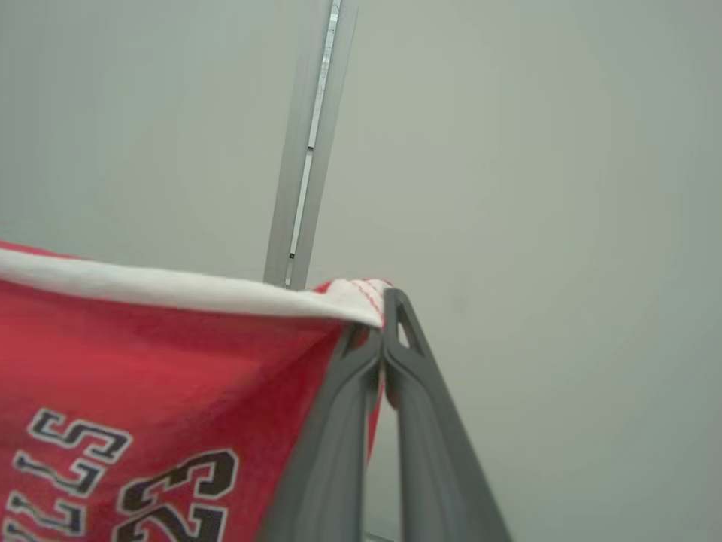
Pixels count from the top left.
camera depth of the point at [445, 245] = 19.8 in
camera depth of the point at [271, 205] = 21.5 in
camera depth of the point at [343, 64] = 19.4 in
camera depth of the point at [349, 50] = 19.2 in
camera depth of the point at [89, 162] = 22.7 in
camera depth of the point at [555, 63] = 17.4 in
